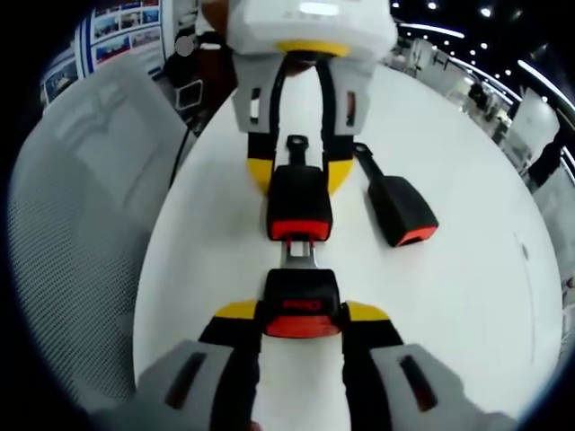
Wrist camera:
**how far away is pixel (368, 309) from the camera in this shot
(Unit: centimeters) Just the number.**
9

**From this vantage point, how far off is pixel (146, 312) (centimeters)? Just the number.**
11

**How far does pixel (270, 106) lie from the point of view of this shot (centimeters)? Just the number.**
11

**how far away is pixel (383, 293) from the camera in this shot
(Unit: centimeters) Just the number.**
14

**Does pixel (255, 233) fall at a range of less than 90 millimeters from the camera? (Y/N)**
N

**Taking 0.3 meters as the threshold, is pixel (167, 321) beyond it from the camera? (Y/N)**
N

